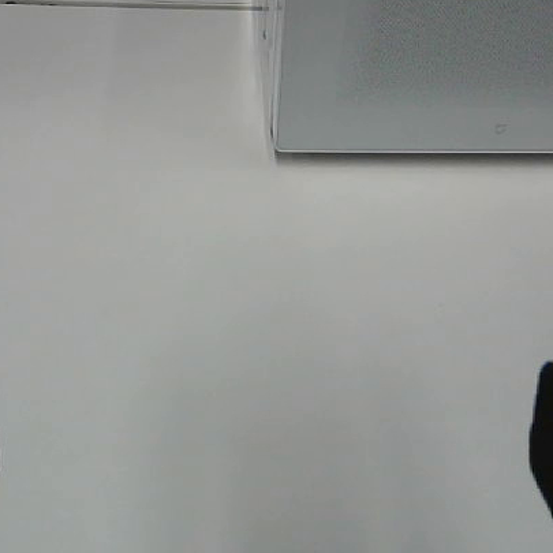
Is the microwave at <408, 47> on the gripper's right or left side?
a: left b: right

b: right

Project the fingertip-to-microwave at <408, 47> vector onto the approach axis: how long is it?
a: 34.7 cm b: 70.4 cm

a: 34.7 cm

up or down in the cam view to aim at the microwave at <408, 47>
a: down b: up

b: up

